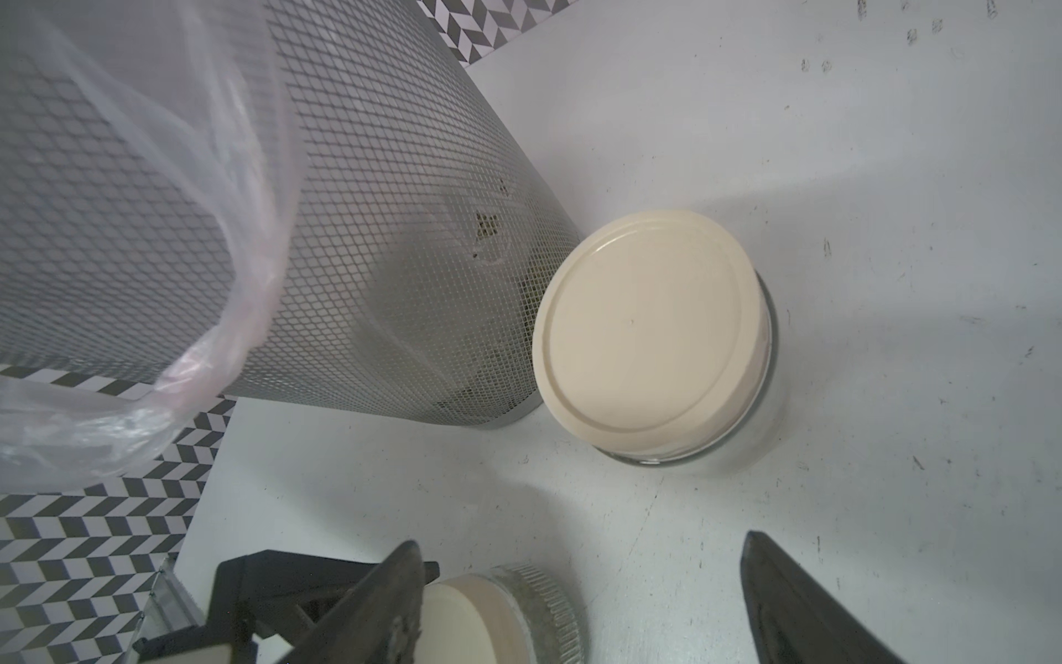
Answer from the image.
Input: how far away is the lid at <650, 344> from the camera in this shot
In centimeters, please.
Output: 12.1
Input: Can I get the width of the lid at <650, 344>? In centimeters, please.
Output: 7.7
